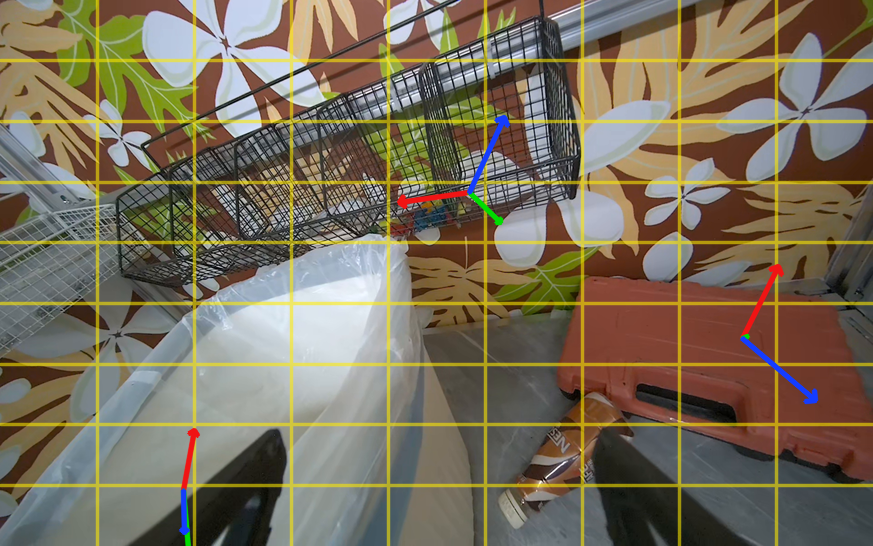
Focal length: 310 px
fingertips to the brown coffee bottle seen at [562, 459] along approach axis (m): 0.145
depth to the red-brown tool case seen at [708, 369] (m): 0.339
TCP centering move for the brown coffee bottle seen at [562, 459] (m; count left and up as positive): [-0.137, -0.227]
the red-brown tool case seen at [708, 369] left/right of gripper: right
